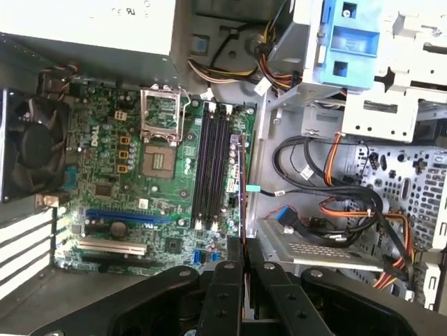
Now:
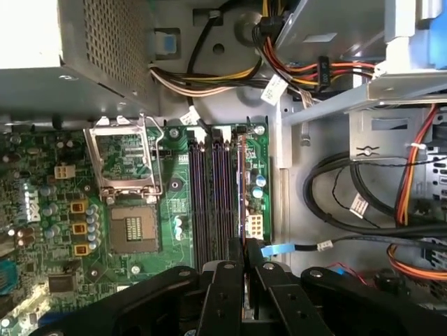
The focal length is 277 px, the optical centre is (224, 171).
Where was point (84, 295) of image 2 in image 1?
[117, 200]
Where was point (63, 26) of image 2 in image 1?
[171, 39]
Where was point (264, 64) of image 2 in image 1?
[259, 70]
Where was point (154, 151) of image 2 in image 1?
[181, 112]
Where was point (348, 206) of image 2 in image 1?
[299, 171]
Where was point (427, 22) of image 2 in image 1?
[320, 64]
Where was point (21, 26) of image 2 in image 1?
[155, 36]
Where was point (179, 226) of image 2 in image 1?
[189, 164]
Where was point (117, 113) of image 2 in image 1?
[164, 83]
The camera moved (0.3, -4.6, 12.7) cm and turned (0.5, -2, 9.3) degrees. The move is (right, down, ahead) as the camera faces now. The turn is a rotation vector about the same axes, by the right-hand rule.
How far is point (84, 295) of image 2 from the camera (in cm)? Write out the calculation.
Match in image 1: (117, 200)
Lens distortion: small
With the camera's turn undone = (117, 200) rotated by (-0.5, 2, -9.3) degrees = (134, 218)
Shift in y = 218 - 295 = -77 px
Pixels from centre = 218 - 171 = 47 px
Depth = (focal length * move down - pixels from centre * move ahead) / shift = (277 * (-4.6) - 47 * 12.7) / (-77) = (-1274.2 - 596.9) / (-77) = -1871.1 / (-77) = 24.3 cm
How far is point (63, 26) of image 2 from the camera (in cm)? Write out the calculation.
Match in image 1: (171, 39)
Lens distortion: small
With the camera's turn undone = (171, 39) rotated by (-0.5, 2, -9.3) degrees = (161, 52)
Shift in x = 161 - 63 = 98 px
Pixels from centre = 161 - 224 = -63 px
Depth = (focal length * move right - pixels from centre * move ahead) / shift = (277 * 0.3 - (-63) * 12.7) / 98 = (83.1 - (-800.1)) / 98 = 883.2 / 98 = 9.0 cm
